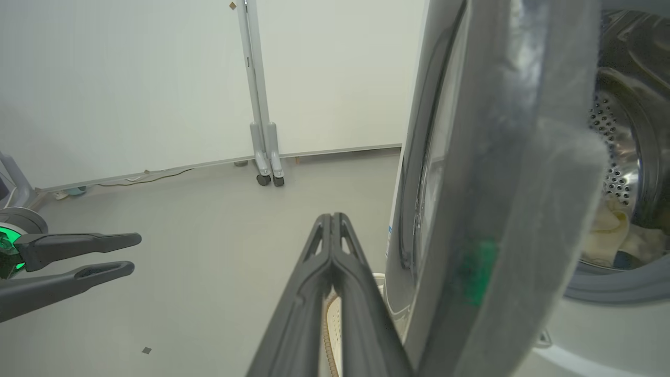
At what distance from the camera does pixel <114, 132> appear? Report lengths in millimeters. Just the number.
1004
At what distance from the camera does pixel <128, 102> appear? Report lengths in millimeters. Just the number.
970
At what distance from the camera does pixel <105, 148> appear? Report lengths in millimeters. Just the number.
1021
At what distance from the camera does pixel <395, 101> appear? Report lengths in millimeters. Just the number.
1212
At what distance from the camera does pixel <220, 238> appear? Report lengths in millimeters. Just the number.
795
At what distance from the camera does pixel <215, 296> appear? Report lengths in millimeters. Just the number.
620
